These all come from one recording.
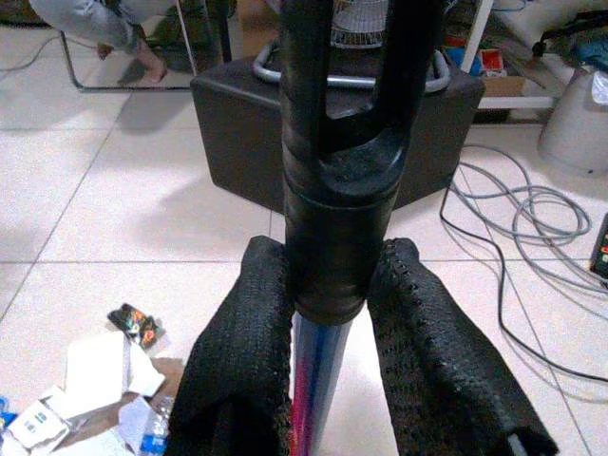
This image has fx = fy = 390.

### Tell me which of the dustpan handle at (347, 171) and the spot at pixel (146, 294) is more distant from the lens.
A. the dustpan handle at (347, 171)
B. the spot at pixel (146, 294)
B

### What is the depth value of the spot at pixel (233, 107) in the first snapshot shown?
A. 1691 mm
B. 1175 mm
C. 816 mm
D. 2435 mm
C

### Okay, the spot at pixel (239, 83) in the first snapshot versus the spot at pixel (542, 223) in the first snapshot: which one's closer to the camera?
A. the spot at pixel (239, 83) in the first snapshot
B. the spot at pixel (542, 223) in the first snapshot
A

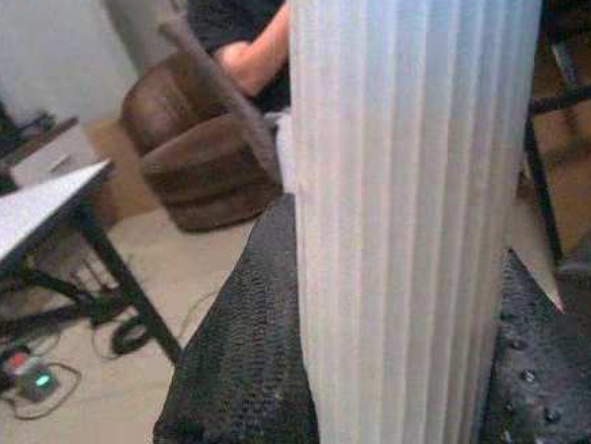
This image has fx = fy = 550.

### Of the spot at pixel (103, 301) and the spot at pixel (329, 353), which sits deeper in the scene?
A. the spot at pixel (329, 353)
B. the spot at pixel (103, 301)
B

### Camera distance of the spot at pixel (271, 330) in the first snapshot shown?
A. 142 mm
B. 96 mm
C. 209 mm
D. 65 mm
D

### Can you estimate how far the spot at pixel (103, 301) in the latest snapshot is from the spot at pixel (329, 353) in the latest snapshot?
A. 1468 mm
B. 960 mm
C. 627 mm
B

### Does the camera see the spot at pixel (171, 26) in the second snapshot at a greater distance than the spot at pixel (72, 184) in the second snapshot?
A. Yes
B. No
A

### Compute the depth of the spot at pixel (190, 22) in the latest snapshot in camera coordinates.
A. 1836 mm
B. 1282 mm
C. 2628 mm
B

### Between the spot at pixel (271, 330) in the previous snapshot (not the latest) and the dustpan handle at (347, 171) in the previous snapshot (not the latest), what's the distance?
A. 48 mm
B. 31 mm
B

